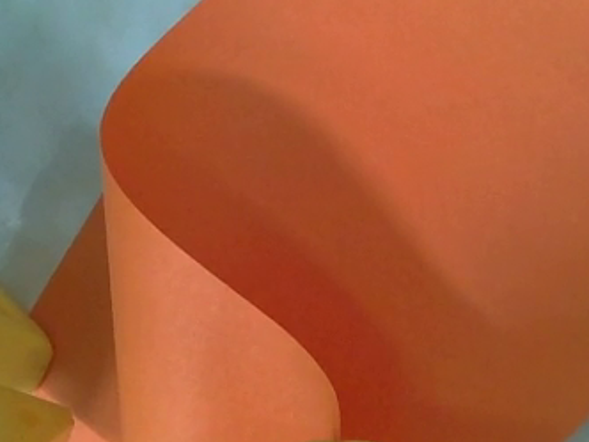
(1) Say the depth of the spot at (538, 258). Answer in meters. Round it. Tell me briefly.
Solution: It's about 0.11 m away.
(2) Which is closer to where the photo was taken from, the spot at (256, 78) or the spot at (573, 149)? Tell me briefly.
Solution: Pretty sure it's the spot at (573, 149).
(3) How far back from the lens is the spot at (410, 167)? Answer in meters. Round it. Tell me briefly.
Solution: Somewhere near 0.11 m.
(4) How far is the spot at (579, 57) from the spot at (538, 258)? Answer in meters. Round it. Tell me briefly.
Solution: Approximately 0.03 m.
